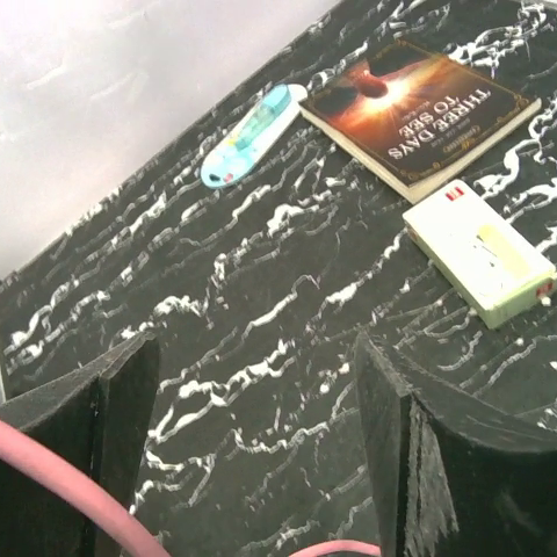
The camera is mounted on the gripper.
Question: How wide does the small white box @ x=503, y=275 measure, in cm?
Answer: 5.8 centimeters.

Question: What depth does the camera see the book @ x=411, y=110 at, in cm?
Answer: 50.0 centimeters.

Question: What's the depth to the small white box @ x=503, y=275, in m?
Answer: 0.343 meters.

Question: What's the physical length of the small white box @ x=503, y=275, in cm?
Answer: 11.4 centimeters.

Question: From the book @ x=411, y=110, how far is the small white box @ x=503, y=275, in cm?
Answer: 23.0 centimeters.

